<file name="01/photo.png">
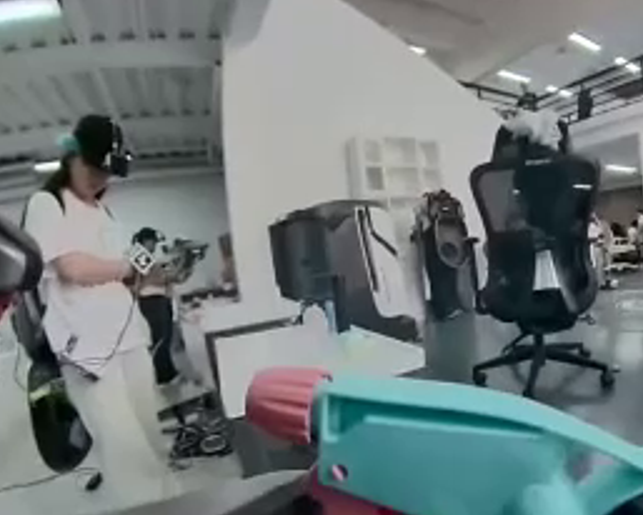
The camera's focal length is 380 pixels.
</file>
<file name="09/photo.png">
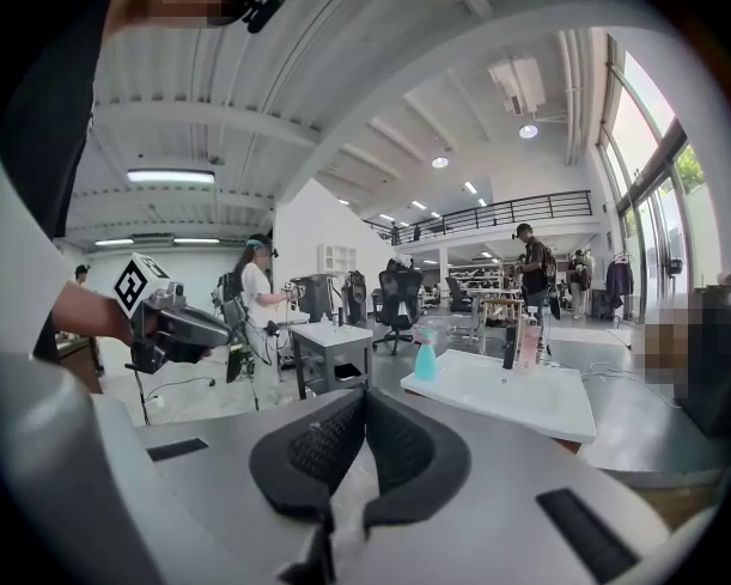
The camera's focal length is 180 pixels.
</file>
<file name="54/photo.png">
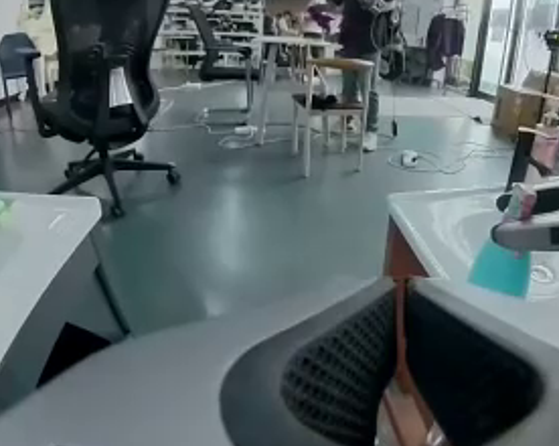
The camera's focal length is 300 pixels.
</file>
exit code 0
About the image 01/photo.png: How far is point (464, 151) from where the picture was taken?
14.4 feet
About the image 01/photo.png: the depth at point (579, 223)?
4.2 feet
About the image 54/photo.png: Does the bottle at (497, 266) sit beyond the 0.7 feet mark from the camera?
Yes
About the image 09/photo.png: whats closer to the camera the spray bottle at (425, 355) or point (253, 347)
The spray bottle at (425, 355)
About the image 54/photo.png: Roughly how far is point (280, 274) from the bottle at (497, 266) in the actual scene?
3.2 feet
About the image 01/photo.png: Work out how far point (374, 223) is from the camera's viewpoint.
9.0 feet
